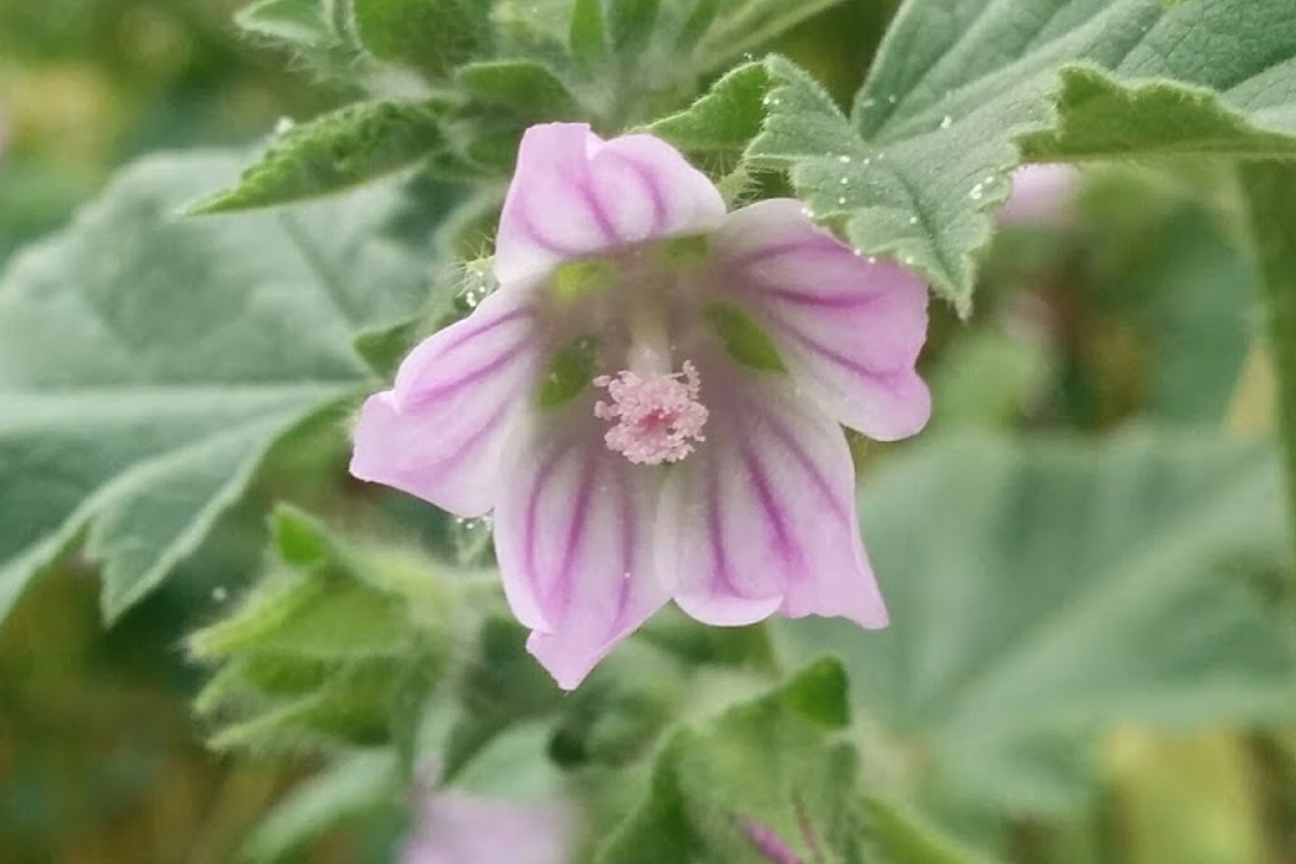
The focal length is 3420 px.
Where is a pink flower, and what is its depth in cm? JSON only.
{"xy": [656, 400], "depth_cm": 21.7}
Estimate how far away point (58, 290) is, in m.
0.26
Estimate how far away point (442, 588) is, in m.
0.23
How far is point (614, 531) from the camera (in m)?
0.21
